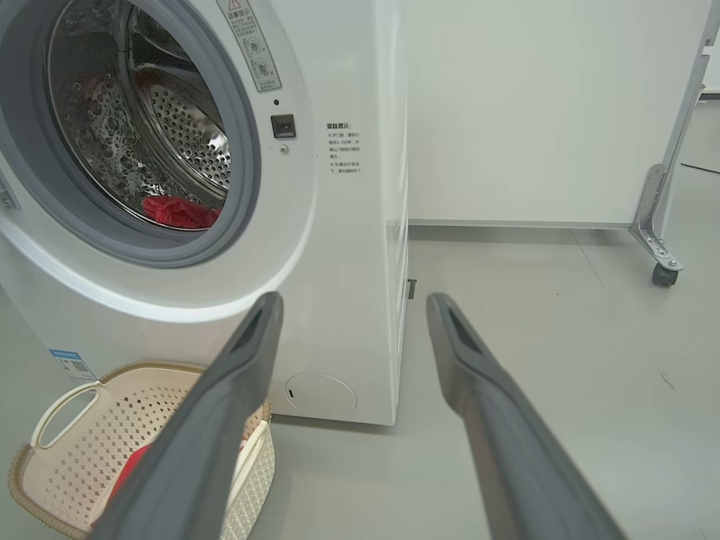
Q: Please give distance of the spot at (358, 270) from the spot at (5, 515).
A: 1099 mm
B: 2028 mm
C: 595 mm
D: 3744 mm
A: C
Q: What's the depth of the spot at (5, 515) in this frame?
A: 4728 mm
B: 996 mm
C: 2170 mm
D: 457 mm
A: D
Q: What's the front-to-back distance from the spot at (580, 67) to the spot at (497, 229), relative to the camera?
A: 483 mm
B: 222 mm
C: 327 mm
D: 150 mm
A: C
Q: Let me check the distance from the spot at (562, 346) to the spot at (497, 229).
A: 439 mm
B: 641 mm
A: A
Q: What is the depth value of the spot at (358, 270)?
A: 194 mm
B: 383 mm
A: B
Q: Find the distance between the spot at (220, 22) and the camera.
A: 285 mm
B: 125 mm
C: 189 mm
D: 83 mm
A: A
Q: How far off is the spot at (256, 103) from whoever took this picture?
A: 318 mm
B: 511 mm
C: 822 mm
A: A
